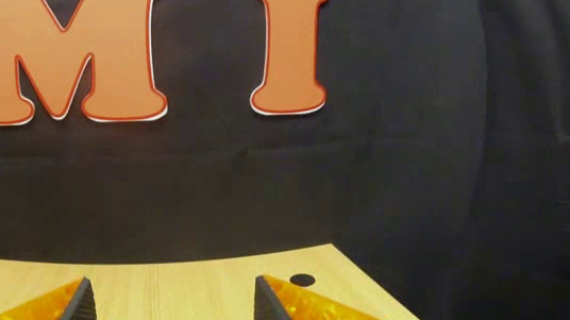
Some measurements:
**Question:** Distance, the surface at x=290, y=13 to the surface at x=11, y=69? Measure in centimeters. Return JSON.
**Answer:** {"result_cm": 50.3}

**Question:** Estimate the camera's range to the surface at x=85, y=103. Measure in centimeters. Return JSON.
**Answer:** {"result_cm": 47.5}

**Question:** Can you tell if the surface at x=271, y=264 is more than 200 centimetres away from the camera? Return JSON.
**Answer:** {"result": false}

